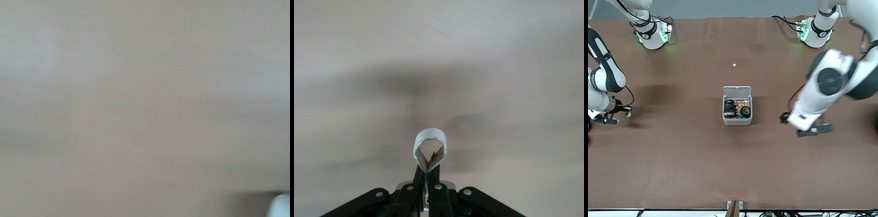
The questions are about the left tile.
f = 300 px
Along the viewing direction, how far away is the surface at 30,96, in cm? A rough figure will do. I'd say 43 cm.
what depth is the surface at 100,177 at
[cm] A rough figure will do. Its depth is about 44 cm.
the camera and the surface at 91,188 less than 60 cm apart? Yep
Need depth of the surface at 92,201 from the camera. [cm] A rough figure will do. It's roughly 44 cm from the lens.
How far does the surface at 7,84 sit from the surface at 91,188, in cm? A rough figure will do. About 19 cm apart.
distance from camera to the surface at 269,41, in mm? The surface at 269,41 sits about 422 mm away.
